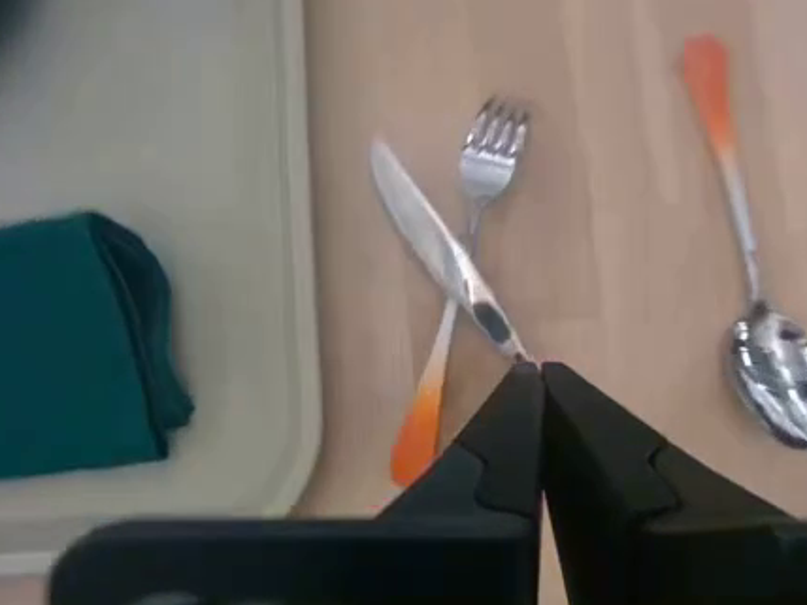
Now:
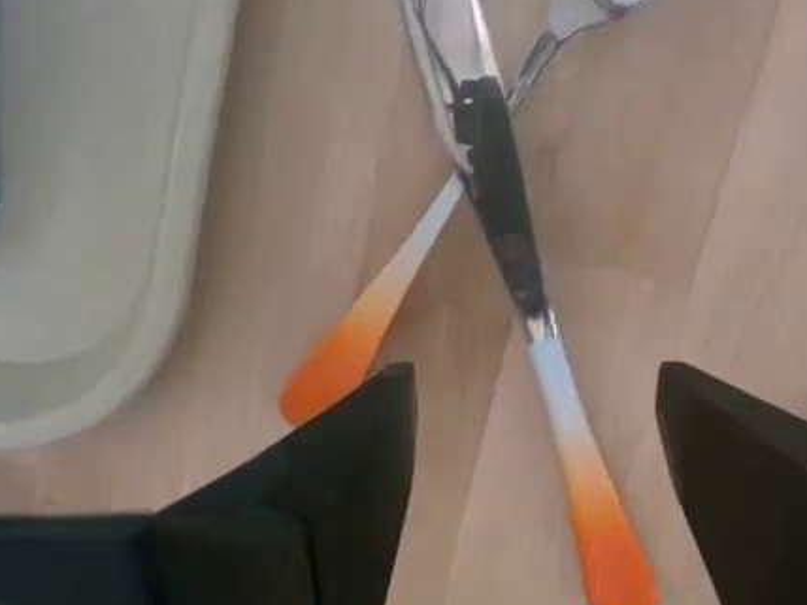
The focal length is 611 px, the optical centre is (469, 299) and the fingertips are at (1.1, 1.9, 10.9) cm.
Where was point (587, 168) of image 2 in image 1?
[519, 273]
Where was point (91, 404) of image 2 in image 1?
[279, 506]
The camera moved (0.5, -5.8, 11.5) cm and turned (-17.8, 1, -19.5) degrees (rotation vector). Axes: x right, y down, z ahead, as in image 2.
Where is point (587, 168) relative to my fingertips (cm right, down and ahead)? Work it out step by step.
Same point in image 1: (519, 273)
Lens distortion: small
With the camera's turn undone = (519, 273) rotated by (17.8, -1, 19.5) degrees = (551, 96)
Shift in y = 96 − 168 = -72 px
Pixels from centre = 96 − 299 = -203 px
Depth = (focal length × move down − pixels from centre × move ahead) / shift = (611 × (-5.8) − (-203) × 11.5) / (-72) = (-3543.8 − (-2334.5)) / (-72) = -1209.3 / (-72) = 16.8 cm
Right of the camera = (x − centre x) × depth / focal length = (587 − 469) × 16.8 / 611 = 3.2 cm
Down from the camera = (y − centre y) × depth / focal length = (168 − 299) × 16.8 / 611 = -3.6 cm
Offset = (right, down, depth) − fingertips = (3.2, -3.6, 16.8) − (1.1, 1.9, 10.9) = (2.1, -5.5, 5.9) cm
Between the fingers? no
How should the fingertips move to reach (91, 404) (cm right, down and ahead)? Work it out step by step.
Same point in image 1: (279, 506)
Lens distortion: small
With the camera's turn undone = (279, 506) rotated by (17.8, -1, 19.5) degrees = (250, 239)
Shift in y = 239 − 404 = -165 px
Pixels from centre = 239 − 299 = -60 px
Depth = (focal length × move down − pixels from centre × move ahead) / shift = (611 × (-5.8) − (-60) × 11.5) / (-165) = (-3543.8 − (-690)) / (-165) = -2853.8 / (-165) = 17.3 cm
Right of the camera = (x − centre x) × depth / focal length = (91 − 469) × 17.3 / 611 = -10.7 cm
Down from the camera = (y − centre y) × depth / focal length = (404 − 299) × 17.3 / 611 = 3.0 cm
Offset = (right, down, depth) − fingertips = (-10.7, 3.0, 17.3) − (1.1, 1.9, 10.9) = (-11.8, 1.1, 6.4) cm
Between the fingers? no
